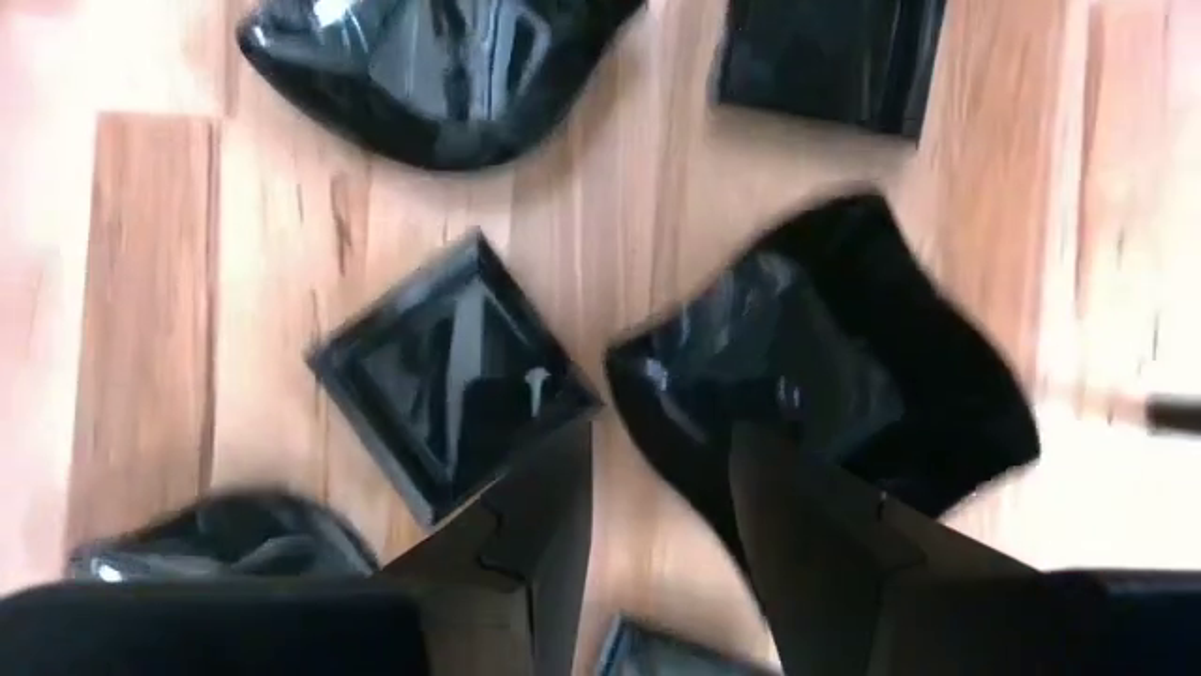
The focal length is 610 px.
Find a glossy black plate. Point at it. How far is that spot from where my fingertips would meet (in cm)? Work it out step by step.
Where the fingertips would meet: pixel (669, 442), depth ~ 10.9 cm
Glossy black plate: pixel (447, 374), depth ~ 18.1 cm
Forward = object depth - fingertip depth = 18.1 - 10.9 = 7.2 cm
Right of the fingertips ~ -5.9 cm
Down from the fingertips ~ -0.8 cm
Distance = sqrt(forward**2 + right**2 + down**2) = sqrt(7.2**2 + (-5.9)**2 + (-0.8)**2) = 9.3 cm
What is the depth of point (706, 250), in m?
0.187
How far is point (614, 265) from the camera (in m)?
0.188
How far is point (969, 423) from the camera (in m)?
0.156
